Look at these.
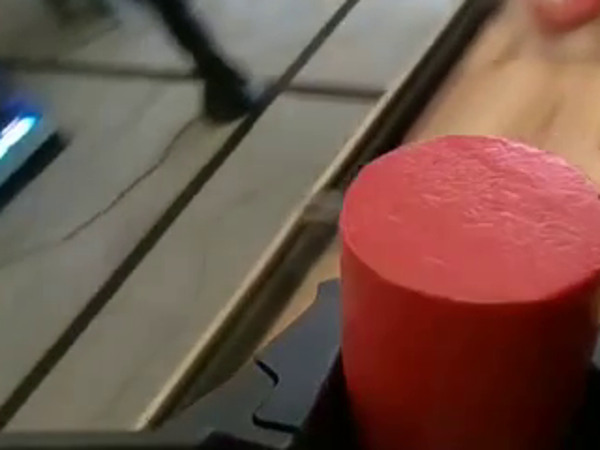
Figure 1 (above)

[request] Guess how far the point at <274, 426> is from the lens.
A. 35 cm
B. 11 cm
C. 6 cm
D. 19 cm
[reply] C.
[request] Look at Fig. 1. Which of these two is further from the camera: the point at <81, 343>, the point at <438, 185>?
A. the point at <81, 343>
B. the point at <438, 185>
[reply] A.
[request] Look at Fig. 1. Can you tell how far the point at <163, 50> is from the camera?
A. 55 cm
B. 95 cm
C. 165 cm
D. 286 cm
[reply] D.
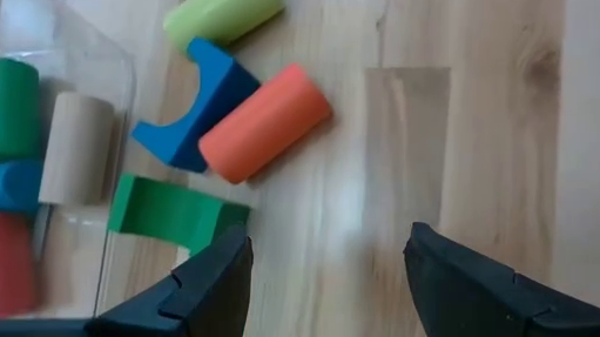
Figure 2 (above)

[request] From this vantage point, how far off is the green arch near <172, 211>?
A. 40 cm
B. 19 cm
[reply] B.
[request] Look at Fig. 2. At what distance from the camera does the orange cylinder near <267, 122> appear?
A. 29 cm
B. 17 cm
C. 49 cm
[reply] B.
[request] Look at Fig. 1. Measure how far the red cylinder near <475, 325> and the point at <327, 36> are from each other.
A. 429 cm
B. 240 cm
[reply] B.
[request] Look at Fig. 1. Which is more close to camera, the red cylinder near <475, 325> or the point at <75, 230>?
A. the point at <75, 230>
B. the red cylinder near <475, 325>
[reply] B.
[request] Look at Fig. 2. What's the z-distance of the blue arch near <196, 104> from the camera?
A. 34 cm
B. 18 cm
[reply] B.
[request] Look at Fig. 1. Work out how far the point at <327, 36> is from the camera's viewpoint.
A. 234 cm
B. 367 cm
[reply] A.
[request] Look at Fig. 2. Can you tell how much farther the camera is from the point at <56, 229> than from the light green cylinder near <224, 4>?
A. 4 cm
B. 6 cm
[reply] A.
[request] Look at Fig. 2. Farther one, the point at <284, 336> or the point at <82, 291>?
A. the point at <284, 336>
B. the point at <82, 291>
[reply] B.
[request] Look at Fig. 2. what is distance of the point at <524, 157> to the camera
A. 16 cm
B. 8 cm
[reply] A.
